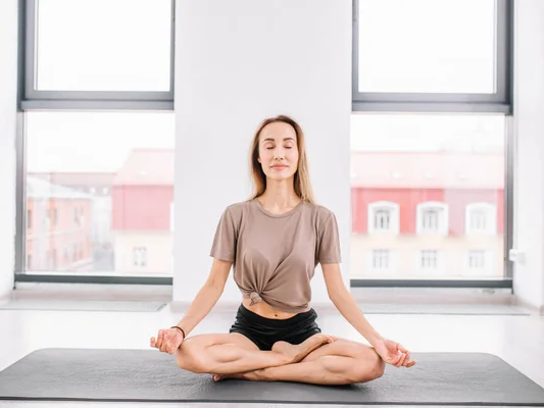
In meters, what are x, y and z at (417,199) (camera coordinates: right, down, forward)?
(0.99, -0.03, 3.83)

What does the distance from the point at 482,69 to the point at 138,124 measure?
2.36 metres

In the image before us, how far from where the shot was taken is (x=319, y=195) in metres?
3.45

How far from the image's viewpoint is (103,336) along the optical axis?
8.91ft

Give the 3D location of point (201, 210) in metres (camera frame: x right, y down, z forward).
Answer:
(-0.43, 0.04, 3.45)

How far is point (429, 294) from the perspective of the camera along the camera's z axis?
373 centimetres

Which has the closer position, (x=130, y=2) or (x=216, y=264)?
(x=216, y=264)

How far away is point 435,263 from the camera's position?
12.5 feet

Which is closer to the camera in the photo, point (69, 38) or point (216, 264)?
point (216, 264)

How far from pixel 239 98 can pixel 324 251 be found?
5.44ft

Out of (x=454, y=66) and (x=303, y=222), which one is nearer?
(x=303, y=222)

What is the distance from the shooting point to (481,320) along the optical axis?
10.4 ft

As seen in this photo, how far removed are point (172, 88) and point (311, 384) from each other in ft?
8.00

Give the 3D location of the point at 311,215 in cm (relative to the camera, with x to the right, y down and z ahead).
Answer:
(15, 4, 205)

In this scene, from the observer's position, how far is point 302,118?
3.44 m

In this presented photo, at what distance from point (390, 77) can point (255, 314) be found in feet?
7.64

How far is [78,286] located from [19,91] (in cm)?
138

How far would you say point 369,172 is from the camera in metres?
3.82

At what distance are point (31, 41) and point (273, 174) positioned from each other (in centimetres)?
262

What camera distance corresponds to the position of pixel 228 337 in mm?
1943

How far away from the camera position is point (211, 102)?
3.44 metres
